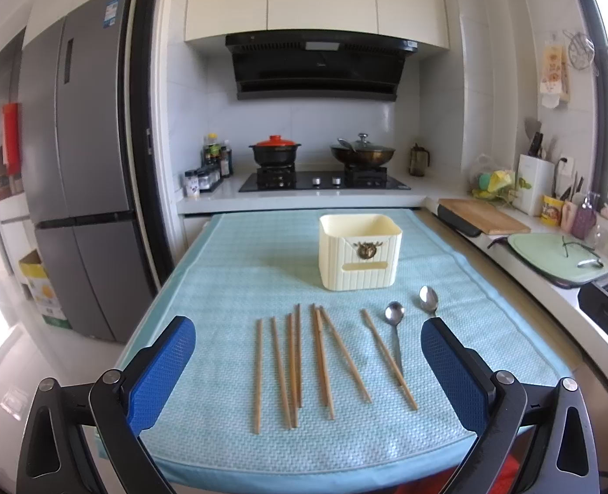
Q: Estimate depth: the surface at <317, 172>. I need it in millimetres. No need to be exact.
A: 1436 mm
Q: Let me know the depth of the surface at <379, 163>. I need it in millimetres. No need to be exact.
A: 1179 mm
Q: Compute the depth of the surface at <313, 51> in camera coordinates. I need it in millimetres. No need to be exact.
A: 1067 mm
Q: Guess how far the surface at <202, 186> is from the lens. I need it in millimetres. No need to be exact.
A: 1095 mm
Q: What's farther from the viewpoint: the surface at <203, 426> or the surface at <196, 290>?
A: the surface at <196, 290>
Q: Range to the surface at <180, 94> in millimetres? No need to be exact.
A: 937 mm
